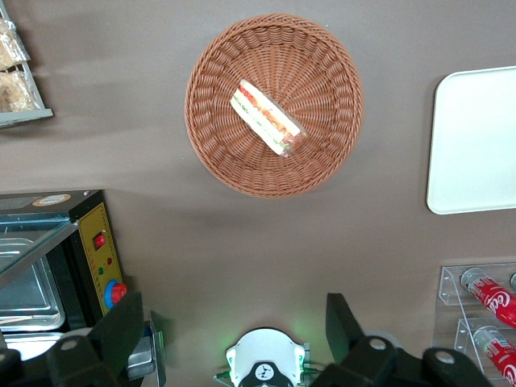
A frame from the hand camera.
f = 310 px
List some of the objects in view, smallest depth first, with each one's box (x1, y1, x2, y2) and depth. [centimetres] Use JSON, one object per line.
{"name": "packaged bread", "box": [231, 80, 307, 156], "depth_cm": 46.3}
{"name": "brown wicker basket", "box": [185, 14, 362, 198], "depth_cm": 52.7}
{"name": "black toaster oven", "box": [0, 190, 127, 352], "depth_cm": 53.3}
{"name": "gray metal rack", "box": [0, 0, 53, 127], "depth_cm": 54.8}
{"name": "metal baking tray", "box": [0, 238, 65, 332], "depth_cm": 57.1}
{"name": "red soda can", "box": [460, 268, 516, 328], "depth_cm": 58.4}
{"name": "metal baking tray", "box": [4, 332, 63, 361], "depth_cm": 58.8}
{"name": "white tray", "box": [427, 66, 516, 214], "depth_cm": 59.0}
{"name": "red soda can", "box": [473, 327, 516, 386], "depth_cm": 64.0}

